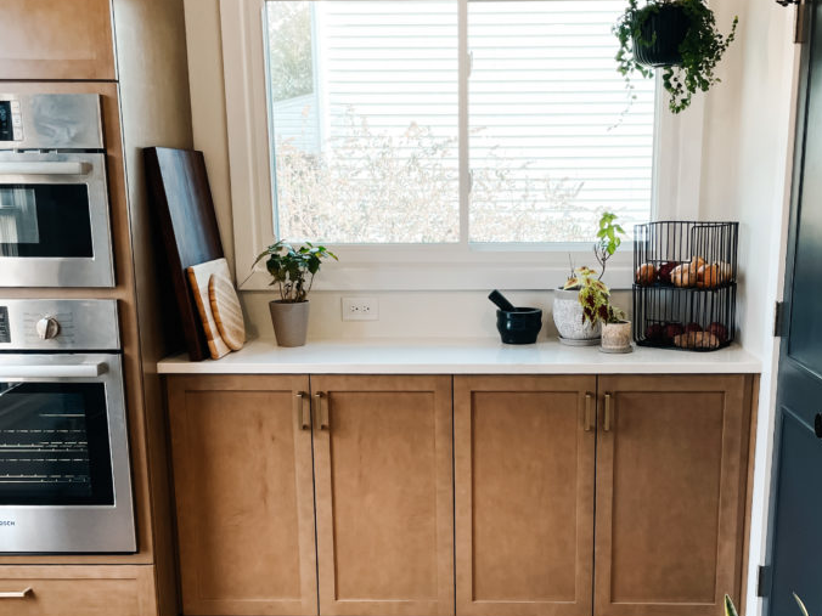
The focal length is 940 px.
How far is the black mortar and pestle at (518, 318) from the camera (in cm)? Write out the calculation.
Opposite edges: (502, 294), (503, 343)
Actual size ~ 16.0 cm
Size in pixels = sqrt((503 - 502)**2 + (343 - 294)**2) = 49 px
Depth = focal length * actual size / size in pixels = 940 * 16.0 / 49 = 306.9 cm
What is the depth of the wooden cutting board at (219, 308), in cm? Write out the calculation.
Opposite edges: (206, 262), (232, 353)
Actual size ~ 29.3 cm
Size in pixels = sqrt((232 - 206)**2 + (353 - 262)**2) = 95 px
Depth = focal length * actual size / size in pixels = 940 * 29.3 / 95 = 289.9 cm
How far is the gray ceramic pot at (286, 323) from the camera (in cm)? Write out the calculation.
Opposite edges: (288, 300), (288, 348)
Actual size ~ 15.3 cm
Size in pixels = 348 - 300 = 48 px
Depth = focal length * actual size / size in pixels = 940 * 15.3 / 48 = 299.6 cm
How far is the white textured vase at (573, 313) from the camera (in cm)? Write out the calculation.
Opposite edges: (576, 289), (576, 345)
Actual size ~ 17.9 cm
Size in pixels = 345 - 289 = 56 px
Depth = focal length * actual size / size in pixels = 940 * 17.9 / 56 = 300.5 cm
